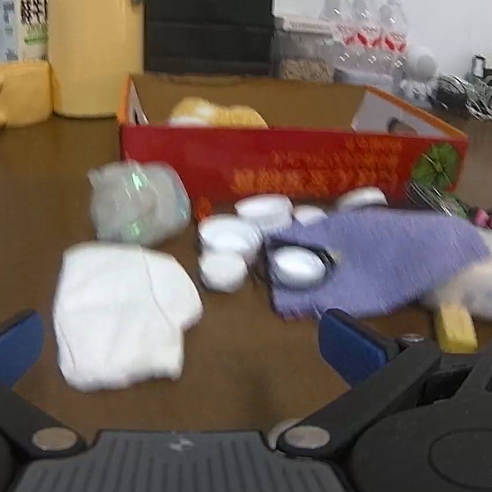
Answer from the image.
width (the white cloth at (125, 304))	8.0 centimeters
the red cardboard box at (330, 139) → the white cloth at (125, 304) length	20.9 centimeters
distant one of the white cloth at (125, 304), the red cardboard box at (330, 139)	the red cardboard box
